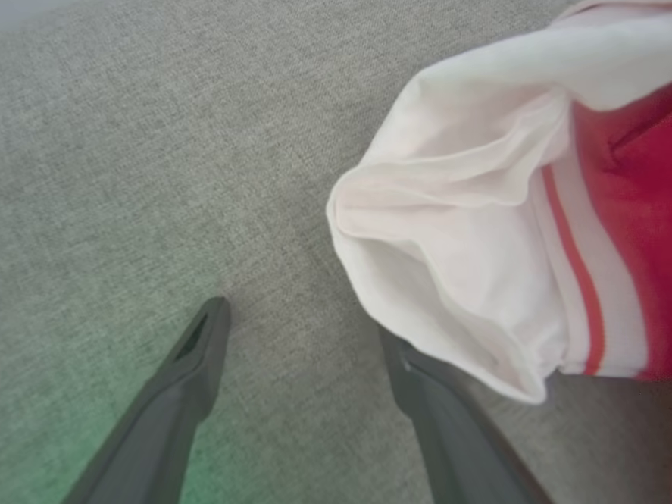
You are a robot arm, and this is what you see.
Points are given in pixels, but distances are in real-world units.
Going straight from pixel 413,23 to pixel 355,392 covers fourteen centimetres.
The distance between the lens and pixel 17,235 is ten centimetres.
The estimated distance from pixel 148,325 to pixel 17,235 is five centimetres.
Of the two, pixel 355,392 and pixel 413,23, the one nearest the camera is pixel 355,392.
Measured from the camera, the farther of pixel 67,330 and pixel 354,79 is pixel 354,79.
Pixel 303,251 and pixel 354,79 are seven centimetres apart.
